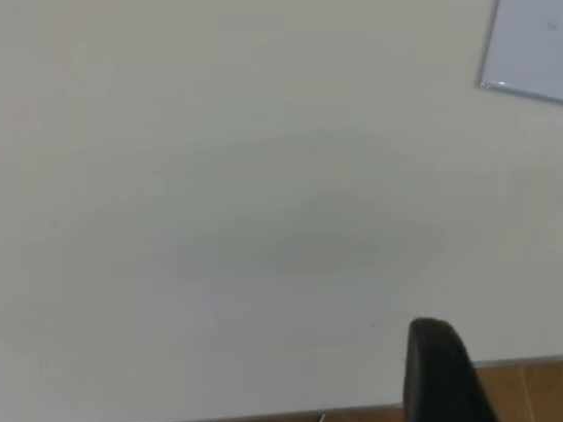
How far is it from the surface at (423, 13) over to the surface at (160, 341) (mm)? Around 379 millimeters
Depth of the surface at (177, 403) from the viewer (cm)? Around 44.9 centimeters
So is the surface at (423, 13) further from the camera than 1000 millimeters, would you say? No
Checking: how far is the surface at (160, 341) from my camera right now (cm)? Around 46.7 centimeters
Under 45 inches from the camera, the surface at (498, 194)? Yes
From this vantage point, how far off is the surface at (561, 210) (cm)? Around 50.3 centimeters
